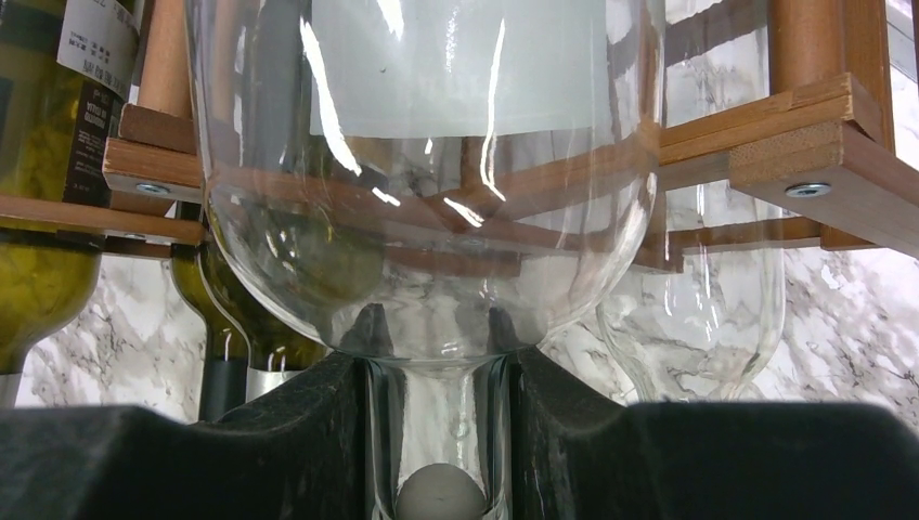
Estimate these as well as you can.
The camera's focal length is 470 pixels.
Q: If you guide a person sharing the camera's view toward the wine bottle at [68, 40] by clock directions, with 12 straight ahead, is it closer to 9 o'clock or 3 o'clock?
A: 9 o'clock.
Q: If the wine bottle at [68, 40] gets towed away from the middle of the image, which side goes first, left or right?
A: Left.
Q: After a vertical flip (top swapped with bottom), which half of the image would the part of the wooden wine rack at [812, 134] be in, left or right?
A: Right.
